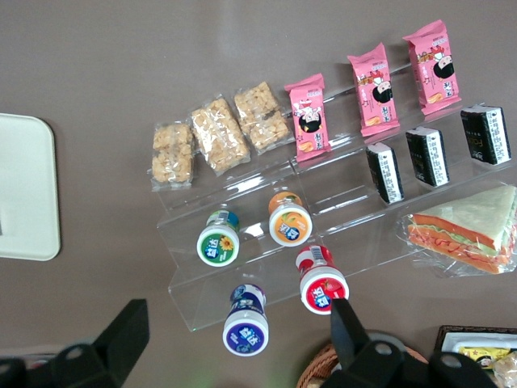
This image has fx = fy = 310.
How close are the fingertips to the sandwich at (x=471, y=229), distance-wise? I estimate 30.0 centimetres.
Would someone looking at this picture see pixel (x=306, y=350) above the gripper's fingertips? No.
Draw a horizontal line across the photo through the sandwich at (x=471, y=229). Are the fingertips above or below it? The fingertips appear below the sandwich at (x=471, y=229) in the photo.
